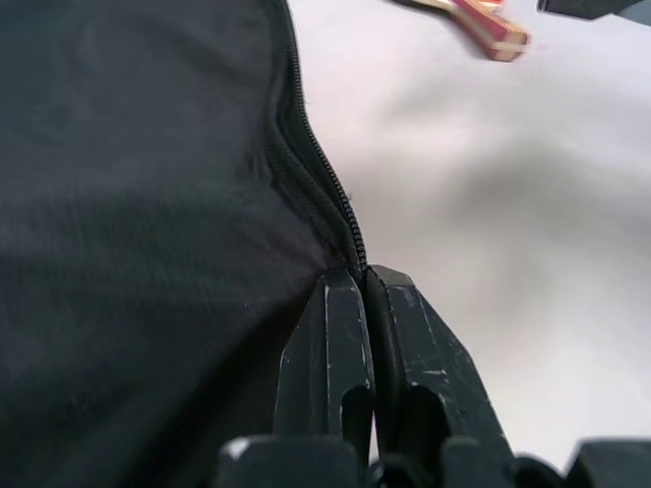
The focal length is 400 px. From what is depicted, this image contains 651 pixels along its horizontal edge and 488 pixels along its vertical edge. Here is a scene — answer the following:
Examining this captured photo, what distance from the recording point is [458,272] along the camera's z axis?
161 millimetres

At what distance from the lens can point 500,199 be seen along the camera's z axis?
0.20m

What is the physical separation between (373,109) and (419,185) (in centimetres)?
6.6

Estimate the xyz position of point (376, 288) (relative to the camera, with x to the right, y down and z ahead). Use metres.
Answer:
(0.011, 0.009, 0.083)

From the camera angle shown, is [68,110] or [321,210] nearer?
[321,210]

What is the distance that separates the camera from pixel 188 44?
207 mm

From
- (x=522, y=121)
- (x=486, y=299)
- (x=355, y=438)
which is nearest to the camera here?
(x=355, y=438)

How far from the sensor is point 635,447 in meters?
0.05

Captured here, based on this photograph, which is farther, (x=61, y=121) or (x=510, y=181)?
(x=510, y=181)

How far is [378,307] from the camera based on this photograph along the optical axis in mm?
77

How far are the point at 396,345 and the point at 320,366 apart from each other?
0.51 inches

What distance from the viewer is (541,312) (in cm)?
15.8

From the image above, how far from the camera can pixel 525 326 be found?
151mm

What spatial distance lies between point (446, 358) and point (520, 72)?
323mm

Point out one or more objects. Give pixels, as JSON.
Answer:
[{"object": "black fabric", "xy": [154, 203]}]

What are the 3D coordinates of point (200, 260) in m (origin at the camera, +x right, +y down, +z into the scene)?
(-0.034, 0.004, 0.110)

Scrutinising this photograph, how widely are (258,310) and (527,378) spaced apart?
0.319ft

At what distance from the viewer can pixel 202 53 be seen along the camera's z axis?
0.20 metres
